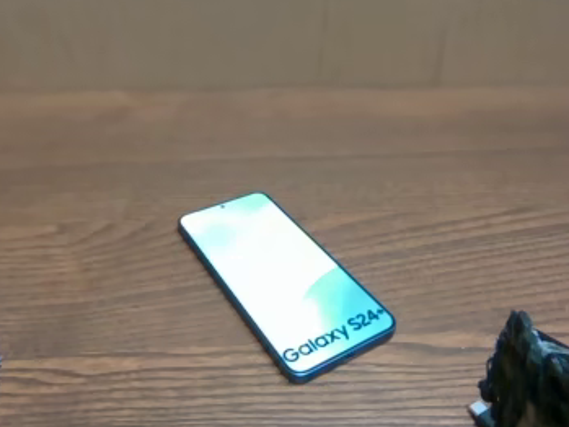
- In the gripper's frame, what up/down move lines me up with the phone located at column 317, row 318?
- The gripper should go 145mm down.
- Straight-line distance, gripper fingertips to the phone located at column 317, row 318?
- Around 225mm, I'd say.
